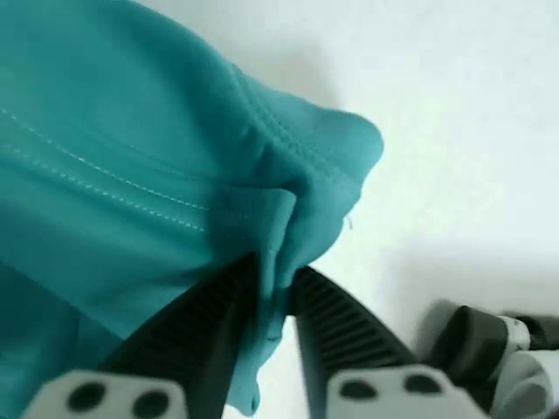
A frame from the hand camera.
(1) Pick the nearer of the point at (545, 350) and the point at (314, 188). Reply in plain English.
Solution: That would be the point at (314, 188).
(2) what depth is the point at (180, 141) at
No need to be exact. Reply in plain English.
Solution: Close to 5 in.
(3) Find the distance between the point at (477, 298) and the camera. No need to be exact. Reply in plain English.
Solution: Approximately 7 in.
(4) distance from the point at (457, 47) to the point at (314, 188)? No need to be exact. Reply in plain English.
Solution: Around 3 in, point to point.
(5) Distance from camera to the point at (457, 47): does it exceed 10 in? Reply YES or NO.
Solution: NO
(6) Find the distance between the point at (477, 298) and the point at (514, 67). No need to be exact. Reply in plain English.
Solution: About 4 in.
